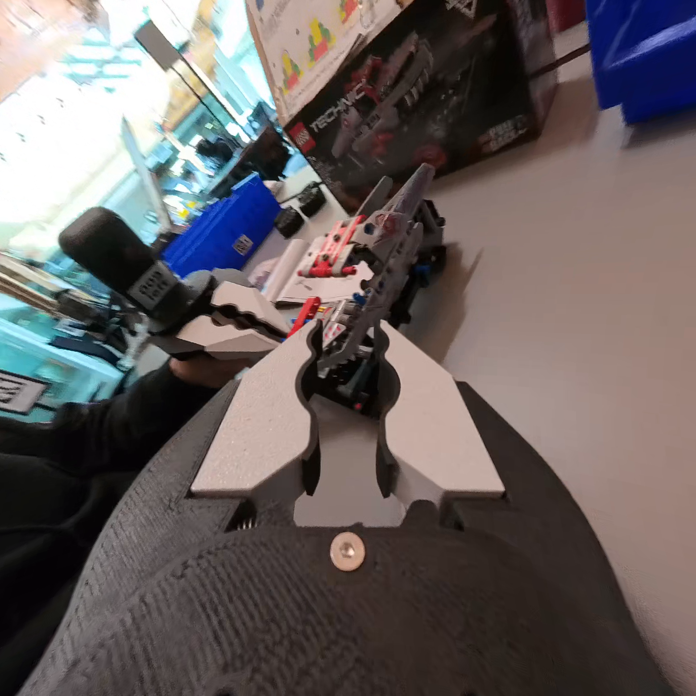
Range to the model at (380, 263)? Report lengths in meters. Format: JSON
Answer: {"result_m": 0.185}
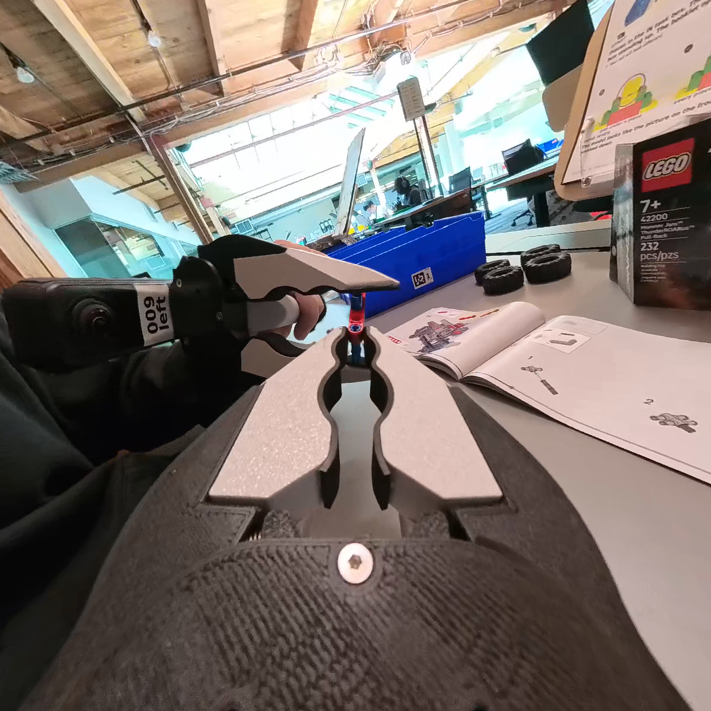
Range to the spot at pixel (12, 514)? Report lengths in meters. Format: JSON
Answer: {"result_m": 0.184}
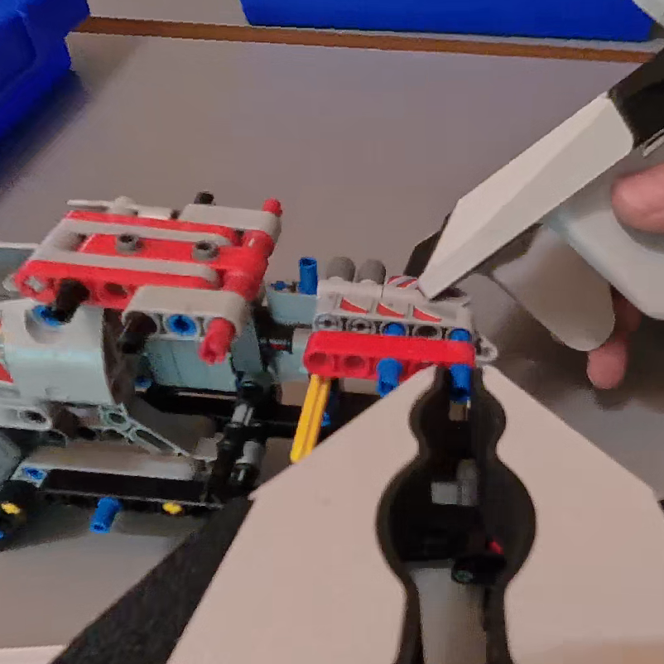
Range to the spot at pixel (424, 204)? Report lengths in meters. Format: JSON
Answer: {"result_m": 0.330}
